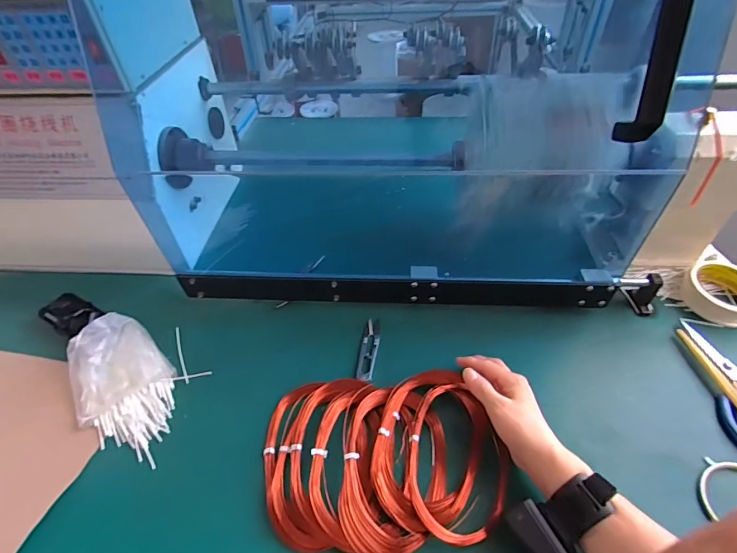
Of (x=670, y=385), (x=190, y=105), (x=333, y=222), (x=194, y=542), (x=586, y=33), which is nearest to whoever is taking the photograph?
(x=194, y=542)

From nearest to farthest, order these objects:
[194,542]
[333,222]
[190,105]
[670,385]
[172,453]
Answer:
[194,542] → [172,453] → [670,385] → [190,105] → [333,222]

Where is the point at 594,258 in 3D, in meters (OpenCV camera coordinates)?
(0.369, -0.030, 0.657)

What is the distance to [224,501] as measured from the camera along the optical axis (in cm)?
44.1

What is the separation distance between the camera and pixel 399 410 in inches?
18.79

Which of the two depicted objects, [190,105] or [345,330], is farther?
[190,105]

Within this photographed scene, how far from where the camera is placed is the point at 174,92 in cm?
61.9

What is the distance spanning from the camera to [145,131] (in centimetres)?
54.9

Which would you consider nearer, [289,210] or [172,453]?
[172,453]

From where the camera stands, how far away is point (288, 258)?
85.8cm

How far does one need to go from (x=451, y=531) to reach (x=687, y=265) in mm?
531

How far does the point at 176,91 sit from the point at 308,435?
54.4 cm

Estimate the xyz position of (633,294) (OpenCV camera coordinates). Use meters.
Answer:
(0.392, 0.027, 0.595)

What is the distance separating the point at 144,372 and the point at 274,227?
0.410 meters

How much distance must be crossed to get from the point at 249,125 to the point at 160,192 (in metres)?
0.536

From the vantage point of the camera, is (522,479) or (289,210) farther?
(289,210)

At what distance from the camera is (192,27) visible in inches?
26.29

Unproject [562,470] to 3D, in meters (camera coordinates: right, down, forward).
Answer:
(0.178, 0.178, 0.369)

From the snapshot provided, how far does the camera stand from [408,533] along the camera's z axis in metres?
0.382

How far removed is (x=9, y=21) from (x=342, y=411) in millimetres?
593

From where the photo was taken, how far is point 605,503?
0.341 m

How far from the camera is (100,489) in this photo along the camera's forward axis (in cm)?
43.3

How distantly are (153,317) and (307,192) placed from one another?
1.269 feet
